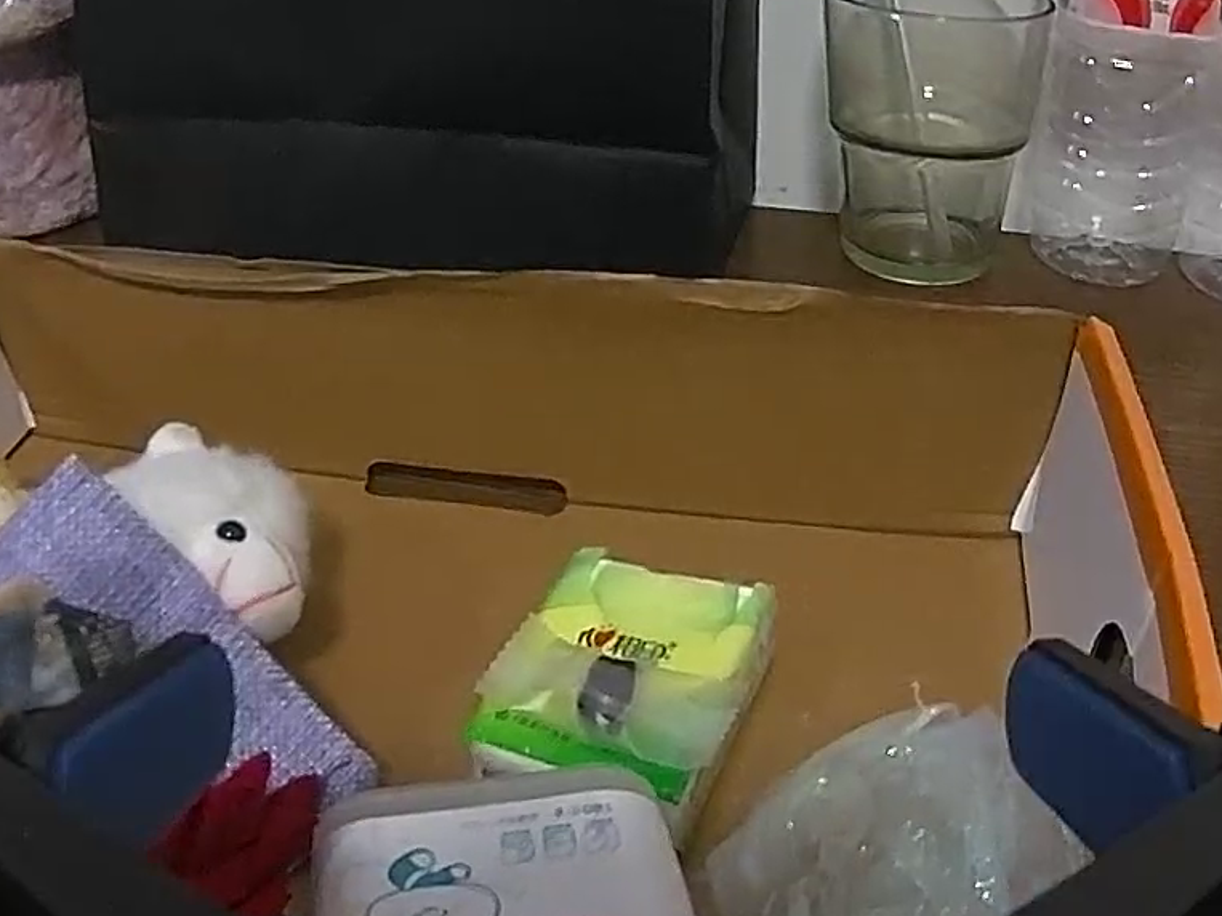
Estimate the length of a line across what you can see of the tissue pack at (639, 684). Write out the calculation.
Real size ≈ 5.3 cm
Edges: (511, 638), (739, 720)
Size in the image = √((739 − 511)² + (720 − 638)²) = 242 px
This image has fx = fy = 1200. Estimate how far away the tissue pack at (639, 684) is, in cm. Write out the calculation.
Distance = focal length × real size ÷ size in the image = 1200 × 5.3 ÷ 242 = 26.3 cm
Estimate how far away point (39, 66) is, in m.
0.470
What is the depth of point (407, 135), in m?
0.414
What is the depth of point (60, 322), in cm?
33.6
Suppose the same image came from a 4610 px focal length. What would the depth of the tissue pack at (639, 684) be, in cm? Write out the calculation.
Distance = focal length × real size ÷ size in the image = 4610 × 5.3 ÷ 242 = 101.0 cm
